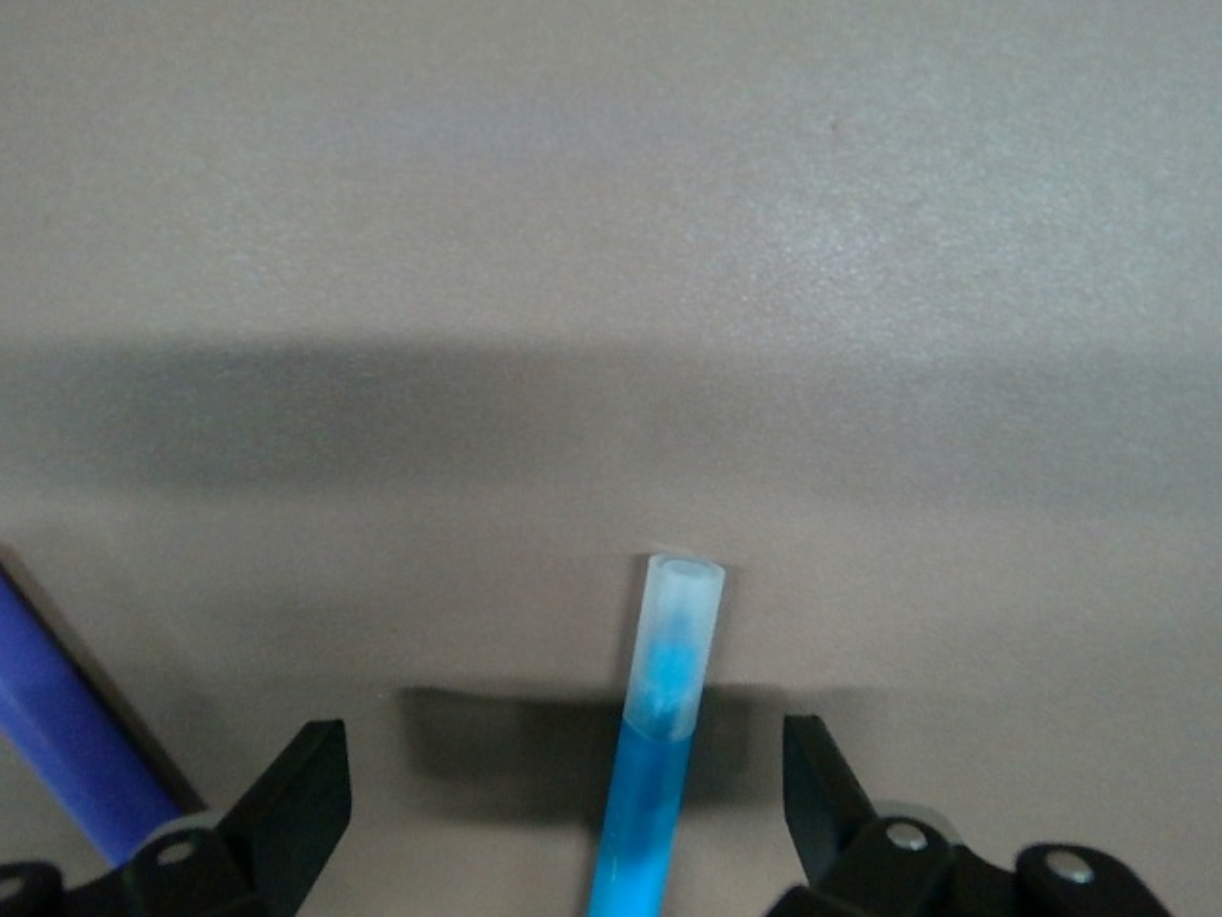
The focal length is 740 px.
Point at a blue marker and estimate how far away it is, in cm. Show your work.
Position in the image: (661, 763)
Endpoints: (619, 733), (692, 747)
Size in the image = sqrt((692 - 619)^2 + (747 - 733)^2) = 74 px
Physical size: about 1.5 cm
Depth = focal length * physical size / size in the image = 740 * 1.5 / 74 = 15.0 cm
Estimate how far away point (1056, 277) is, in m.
0.14
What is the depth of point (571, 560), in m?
0.15
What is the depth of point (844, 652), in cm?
15.7
